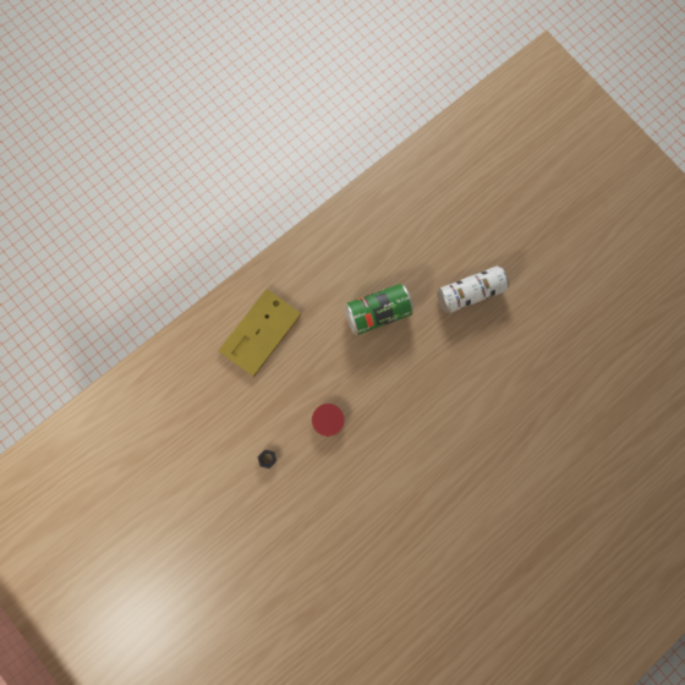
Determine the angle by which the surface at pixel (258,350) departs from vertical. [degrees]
90°

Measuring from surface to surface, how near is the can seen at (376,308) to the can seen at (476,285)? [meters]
0.063m

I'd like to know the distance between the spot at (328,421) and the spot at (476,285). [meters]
0.387m

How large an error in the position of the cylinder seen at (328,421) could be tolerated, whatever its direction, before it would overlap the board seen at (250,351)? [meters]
0.134m

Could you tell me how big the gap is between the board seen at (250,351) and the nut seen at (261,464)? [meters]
0.140m

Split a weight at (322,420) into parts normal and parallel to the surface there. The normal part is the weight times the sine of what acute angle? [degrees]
90°

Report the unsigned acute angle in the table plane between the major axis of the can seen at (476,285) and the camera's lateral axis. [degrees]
22°

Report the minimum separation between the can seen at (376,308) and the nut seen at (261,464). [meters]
0.271m

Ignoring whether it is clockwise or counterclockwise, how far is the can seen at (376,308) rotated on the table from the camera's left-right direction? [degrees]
21°

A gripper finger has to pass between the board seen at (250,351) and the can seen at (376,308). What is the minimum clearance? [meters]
0.085m

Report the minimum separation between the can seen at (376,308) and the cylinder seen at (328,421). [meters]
0.140m

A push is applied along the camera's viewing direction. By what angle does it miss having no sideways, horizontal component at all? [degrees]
9°

